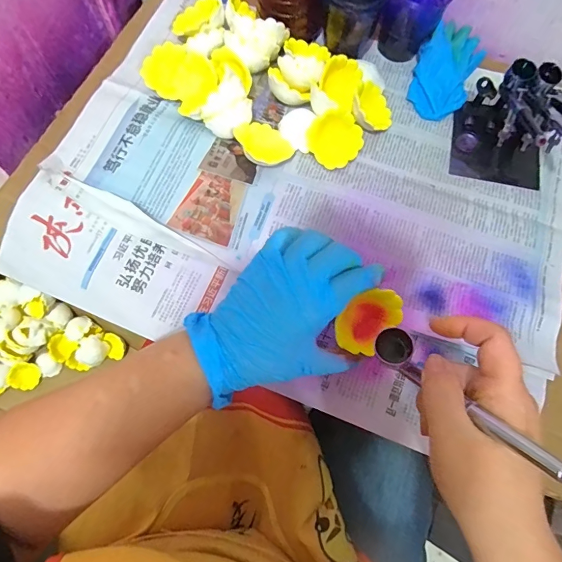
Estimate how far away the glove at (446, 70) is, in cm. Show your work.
Edges: (465, 25), (425, 120)
Real size: about 12.2 cm
Size in pixels = sqrt((465 - 425)^2 + (120 - 25)^2) = 103 px
Focal length: about 400 px
Distance from the camera = focal length * real size / size in pixels = 400 * 12.2 / 103 = 47.4 cm
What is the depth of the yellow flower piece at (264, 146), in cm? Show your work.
Edges: (243, 123), (280, 163)
Real size: about 6.0 cm
Size in pixels = sqrt((280 - 243)^2 + (163 - 123)^2) = 54 px
Distance from the camera = focal length * real size / size in pixels = 400 * 6.0 / 54 = 44.4 cm
